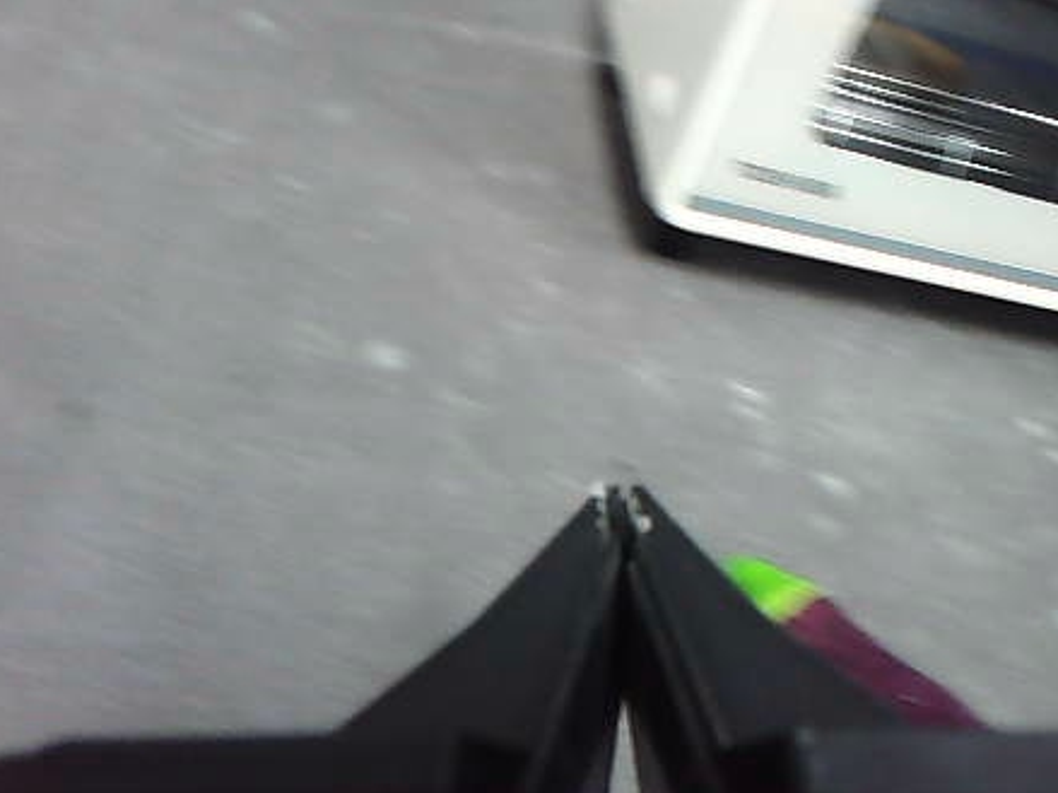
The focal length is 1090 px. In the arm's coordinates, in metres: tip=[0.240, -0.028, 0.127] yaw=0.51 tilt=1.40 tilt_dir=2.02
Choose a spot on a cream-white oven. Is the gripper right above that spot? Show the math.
Cream-white oven: at (1001, 22)
Going straight down, the gripper lands: below the picture
Offset right in the picture ≈ 0.128 m
Offset up in the picture ≈ 0.271 m
Picture right, in the arm's axes = (cos(yaw), sin(yaw)) = (cos(0.51), sin(0.51)) = (0.873, 0.488)
Picture up, in the arm's axes = (-sin(yaw), cos(yaw)) = (-0.488, 0.873)
Move = offset right × picture right + offset up × picture up = 0.128 × (0.873, 0.488) + 0.271 × (-0.488, 0.873) = (-0.021, 0.299) m
Target = tip + move = (0.240, -0.028) + (-0.021, 0.299) = (0.219, 0.271) m
Distance to move = √((-0.021)² + 0.299²) = 0.300 m
Lined up (within 0.02 m)? 0.300 ≥ 0.02, so no
